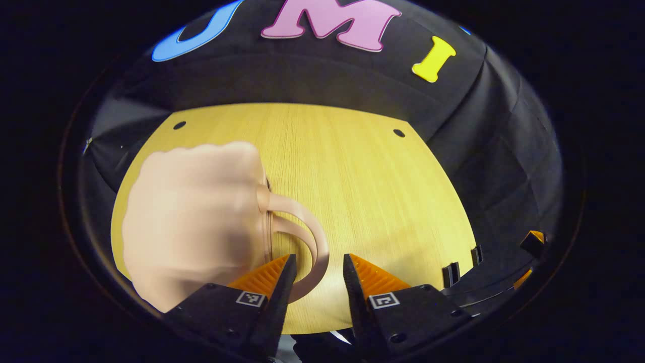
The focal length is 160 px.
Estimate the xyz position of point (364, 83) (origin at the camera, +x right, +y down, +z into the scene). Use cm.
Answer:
(14.1, -38.5, 43.2)

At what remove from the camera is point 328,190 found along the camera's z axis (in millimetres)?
358

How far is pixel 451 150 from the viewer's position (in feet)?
2.317

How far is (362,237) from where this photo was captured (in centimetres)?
30.6

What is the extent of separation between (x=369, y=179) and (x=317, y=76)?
387 mm

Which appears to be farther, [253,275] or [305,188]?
[305,188]

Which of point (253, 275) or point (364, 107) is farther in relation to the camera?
point (364, 107)

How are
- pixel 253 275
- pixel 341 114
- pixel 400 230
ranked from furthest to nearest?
pixel 341 114 → pixel 400 230 → pixel 253 275

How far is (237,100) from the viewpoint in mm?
444

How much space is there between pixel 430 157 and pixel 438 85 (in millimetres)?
338

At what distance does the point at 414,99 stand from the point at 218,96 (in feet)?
2.396

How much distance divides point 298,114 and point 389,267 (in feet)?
1.851

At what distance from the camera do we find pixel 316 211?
1.055ft

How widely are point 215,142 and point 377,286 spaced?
49.5cm

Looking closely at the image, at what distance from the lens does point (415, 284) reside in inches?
9.77

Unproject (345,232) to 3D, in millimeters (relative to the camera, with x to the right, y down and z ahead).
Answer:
(46, 109, 306)

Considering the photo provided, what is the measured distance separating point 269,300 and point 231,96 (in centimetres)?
61.6

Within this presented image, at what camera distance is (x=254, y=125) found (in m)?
0.438

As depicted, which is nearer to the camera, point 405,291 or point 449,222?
point 405,291

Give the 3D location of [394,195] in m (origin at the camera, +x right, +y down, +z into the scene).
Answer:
(0.187, 0.033, 0.385)

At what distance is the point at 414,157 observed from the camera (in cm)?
51.5

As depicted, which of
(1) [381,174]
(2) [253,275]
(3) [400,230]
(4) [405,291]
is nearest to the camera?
(4) [405,291]

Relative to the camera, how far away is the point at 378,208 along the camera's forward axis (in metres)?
0.354
